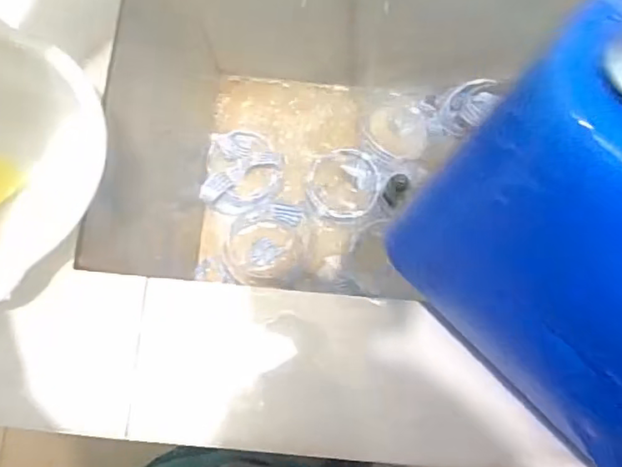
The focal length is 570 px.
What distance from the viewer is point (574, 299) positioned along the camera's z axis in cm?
33.0

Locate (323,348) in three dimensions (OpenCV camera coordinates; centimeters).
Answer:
(1.0, 9.6, 48.9)

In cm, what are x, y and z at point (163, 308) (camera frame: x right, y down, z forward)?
(-12.5, 6.3, 47.8)

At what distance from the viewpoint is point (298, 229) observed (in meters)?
0.903

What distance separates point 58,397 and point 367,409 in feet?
0.829

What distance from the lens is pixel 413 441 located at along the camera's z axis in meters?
0.491

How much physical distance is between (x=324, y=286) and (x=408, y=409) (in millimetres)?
407

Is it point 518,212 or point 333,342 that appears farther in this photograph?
point 333,342

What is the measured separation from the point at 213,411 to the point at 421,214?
23.2 centimetres

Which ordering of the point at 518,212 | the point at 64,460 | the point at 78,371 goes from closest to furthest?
the point at 518,212 → the point at 78,371 → the point at 64,460

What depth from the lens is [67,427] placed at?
447 millimetres

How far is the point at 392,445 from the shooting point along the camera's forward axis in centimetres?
49.2

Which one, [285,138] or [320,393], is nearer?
[320,393]

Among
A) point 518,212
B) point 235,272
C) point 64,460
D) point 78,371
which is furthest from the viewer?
point 64,460

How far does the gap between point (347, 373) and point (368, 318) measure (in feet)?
0.160

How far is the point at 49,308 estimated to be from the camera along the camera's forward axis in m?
0.463

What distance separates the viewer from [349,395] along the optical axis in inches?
19.43

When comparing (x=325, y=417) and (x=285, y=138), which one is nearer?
(x=325, y=417)

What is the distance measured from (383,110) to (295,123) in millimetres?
147

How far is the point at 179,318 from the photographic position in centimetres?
47.7

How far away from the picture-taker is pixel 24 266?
1.296ft

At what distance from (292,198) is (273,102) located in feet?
0.589

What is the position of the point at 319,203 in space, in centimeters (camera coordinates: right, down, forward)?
(1.3, -4.8, 90.8)
